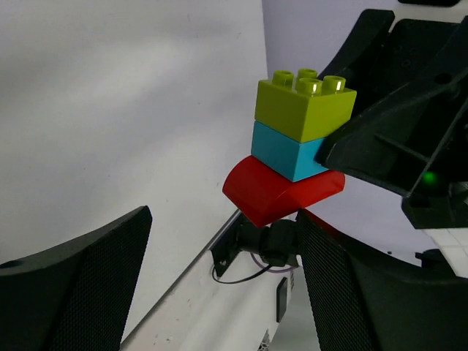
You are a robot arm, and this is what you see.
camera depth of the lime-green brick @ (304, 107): 4.4in.
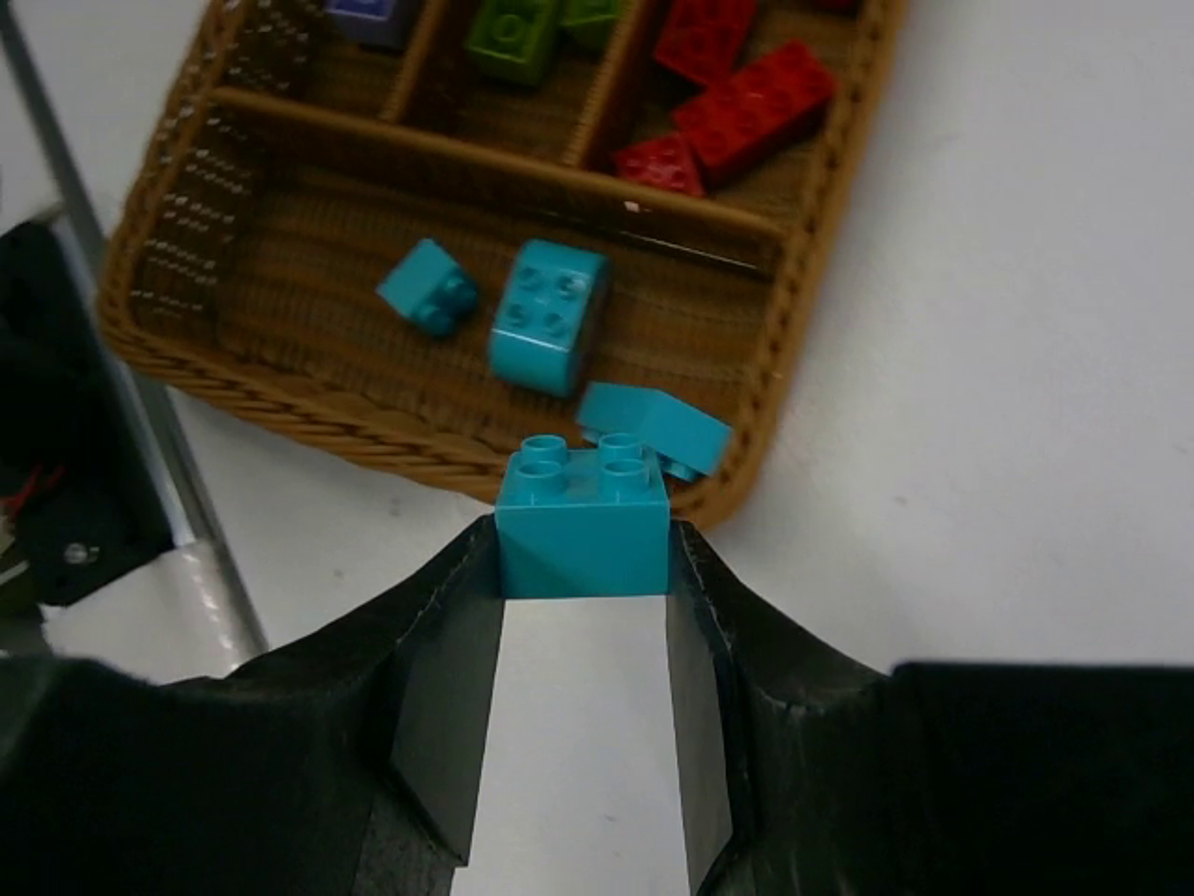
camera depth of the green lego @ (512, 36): 13.3in.
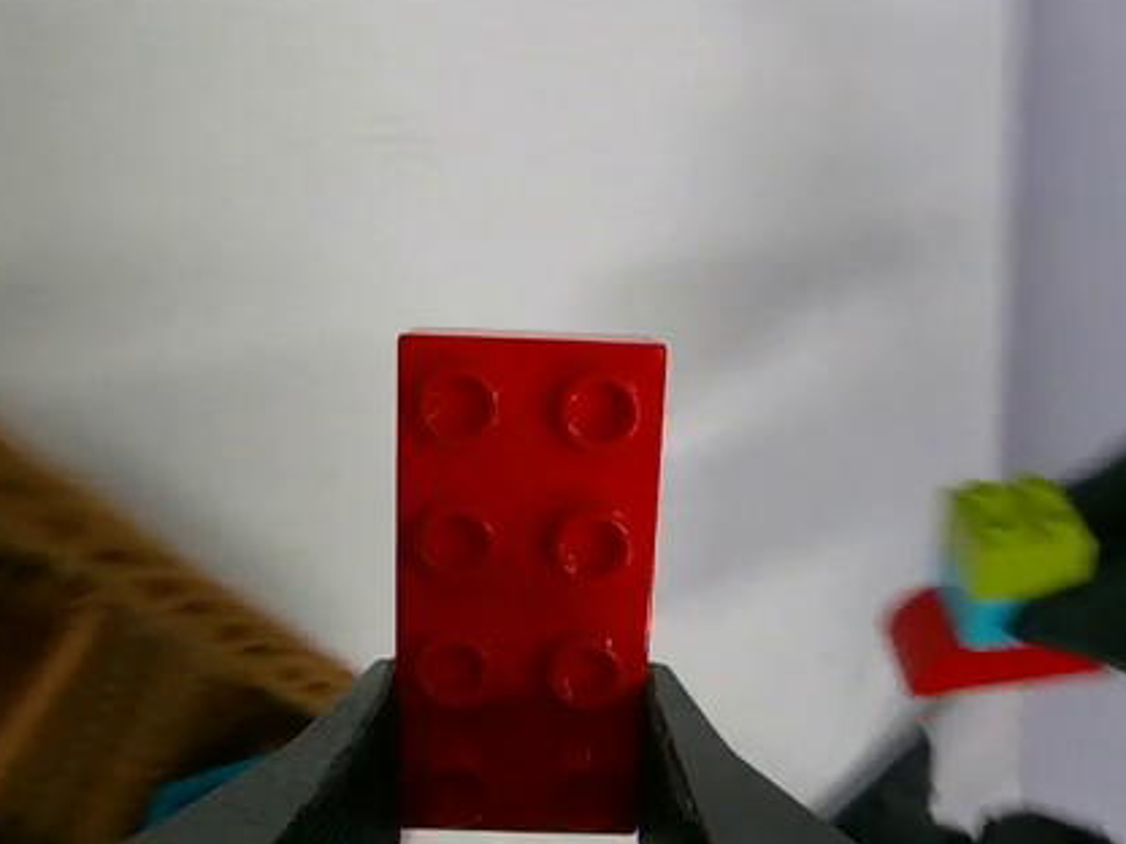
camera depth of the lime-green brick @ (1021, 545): 11.7in.
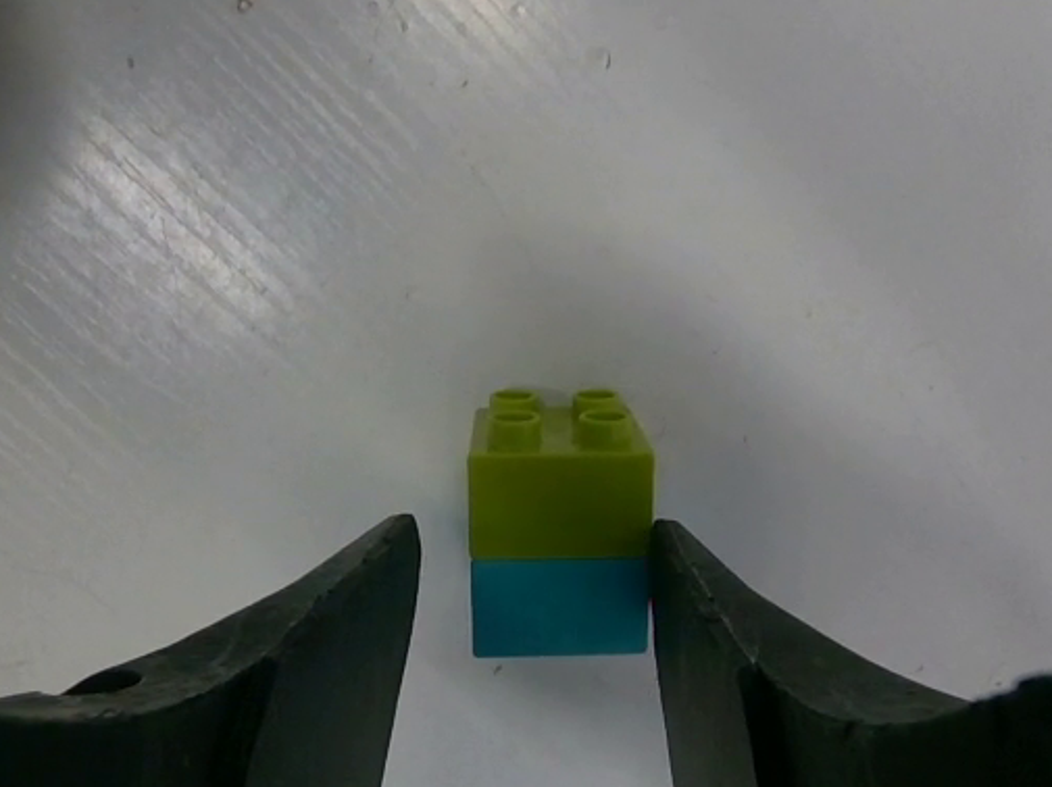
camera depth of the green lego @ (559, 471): 5.3in.
